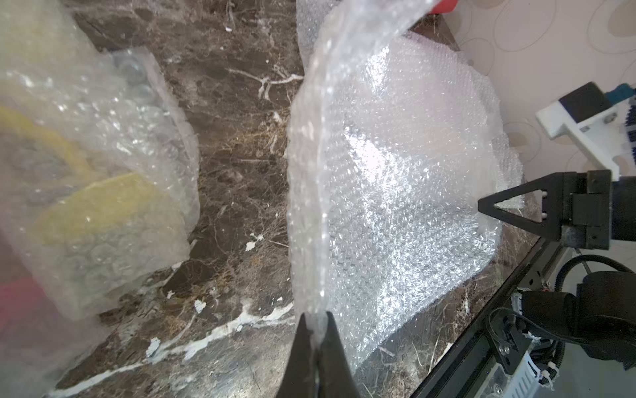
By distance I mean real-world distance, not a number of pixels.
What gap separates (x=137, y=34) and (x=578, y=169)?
0.798 meters

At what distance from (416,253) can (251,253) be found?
20.2 cm

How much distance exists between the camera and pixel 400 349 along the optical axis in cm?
26.2

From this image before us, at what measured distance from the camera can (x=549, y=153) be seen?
19.92 inches

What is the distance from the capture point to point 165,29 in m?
0.245

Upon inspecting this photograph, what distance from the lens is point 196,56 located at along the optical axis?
252 mm

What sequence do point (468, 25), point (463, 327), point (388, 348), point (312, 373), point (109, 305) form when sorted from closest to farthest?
point (312, 373) → point (109, 305) → point (388, 348) → point (463, 327) → point (468, 25)

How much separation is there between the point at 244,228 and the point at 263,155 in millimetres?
80

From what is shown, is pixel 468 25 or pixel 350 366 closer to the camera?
pixel 350 366

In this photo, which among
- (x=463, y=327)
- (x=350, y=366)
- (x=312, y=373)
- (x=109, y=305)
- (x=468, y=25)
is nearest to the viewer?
(x=312, y=373)

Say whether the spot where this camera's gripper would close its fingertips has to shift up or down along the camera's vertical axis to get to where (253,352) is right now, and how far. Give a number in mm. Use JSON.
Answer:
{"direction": "down", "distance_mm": 80}

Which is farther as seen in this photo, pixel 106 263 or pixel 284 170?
pixel 284 170

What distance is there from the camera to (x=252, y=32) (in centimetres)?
29.2

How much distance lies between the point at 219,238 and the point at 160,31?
0.726 ft

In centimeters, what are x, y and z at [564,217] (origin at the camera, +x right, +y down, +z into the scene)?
(25.2, 1.8, 22.4)

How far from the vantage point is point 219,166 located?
231mm

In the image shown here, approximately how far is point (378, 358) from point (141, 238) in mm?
255

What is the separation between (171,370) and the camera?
6.91 inches

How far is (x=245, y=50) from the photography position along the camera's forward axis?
280 mm

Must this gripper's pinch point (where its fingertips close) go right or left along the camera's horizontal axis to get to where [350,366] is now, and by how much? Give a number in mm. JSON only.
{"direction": "right", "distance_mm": 37}

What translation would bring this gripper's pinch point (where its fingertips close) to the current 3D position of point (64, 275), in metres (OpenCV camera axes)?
(-0.115, -0.017, 0.007)

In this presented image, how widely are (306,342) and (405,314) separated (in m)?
0.241

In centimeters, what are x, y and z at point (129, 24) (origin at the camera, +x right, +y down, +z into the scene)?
(-19.2, -16.9, 23.1)

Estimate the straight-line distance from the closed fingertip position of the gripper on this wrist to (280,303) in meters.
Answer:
0.139

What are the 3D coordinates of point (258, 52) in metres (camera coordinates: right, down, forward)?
(-0.072, -0.177, 0.288)

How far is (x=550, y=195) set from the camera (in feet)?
0.766

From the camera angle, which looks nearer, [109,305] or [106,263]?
[106,263]
